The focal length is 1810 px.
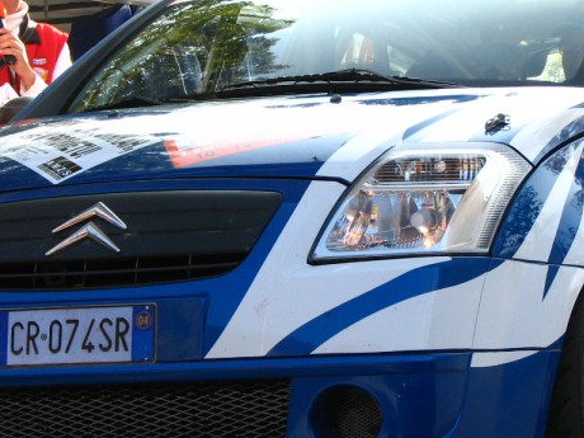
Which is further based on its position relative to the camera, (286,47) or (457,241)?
(286,47)

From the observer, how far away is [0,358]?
12.5 feet

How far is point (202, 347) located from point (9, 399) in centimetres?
47

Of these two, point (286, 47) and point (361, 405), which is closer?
point (361, 405)

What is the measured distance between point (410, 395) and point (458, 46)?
52.8 inches

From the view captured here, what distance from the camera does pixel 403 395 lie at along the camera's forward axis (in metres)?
3.54

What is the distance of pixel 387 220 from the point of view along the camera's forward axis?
12.0 feet

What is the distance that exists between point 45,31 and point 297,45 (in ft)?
7.56

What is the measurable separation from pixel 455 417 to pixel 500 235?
377 millimetres

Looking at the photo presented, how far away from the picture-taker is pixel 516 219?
367cm

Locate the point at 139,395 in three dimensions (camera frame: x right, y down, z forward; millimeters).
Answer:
(-309, 357, 3681)

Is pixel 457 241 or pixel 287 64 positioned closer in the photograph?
pixel 457 241

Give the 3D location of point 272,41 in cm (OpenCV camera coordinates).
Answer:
(-5, -49, 497)

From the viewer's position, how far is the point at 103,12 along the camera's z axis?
11.8m

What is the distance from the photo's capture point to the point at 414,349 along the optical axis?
3527 millimetres

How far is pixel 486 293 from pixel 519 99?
65cm

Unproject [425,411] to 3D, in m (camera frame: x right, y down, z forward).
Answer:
(0.26, 0.38, 3.54)

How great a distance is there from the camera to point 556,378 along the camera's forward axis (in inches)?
147

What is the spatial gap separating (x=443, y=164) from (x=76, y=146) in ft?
3.02

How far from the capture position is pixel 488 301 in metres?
3.58

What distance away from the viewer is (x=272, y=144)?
389 cm
